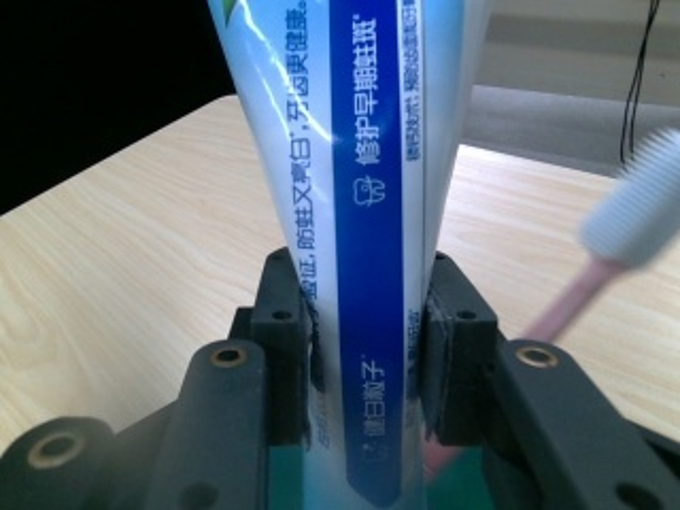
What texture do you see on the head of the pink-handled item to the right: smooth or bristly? Bristly
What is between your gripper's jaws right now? A toothpaste tube
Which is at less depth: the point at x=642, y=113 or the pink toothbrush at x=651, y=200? the pink toothbrush at x=651, y=200
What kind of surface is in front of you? It is a light wooden tabletop.
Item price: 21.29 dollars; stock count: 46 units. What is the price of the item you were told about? The item's price is 21.29 dollars.
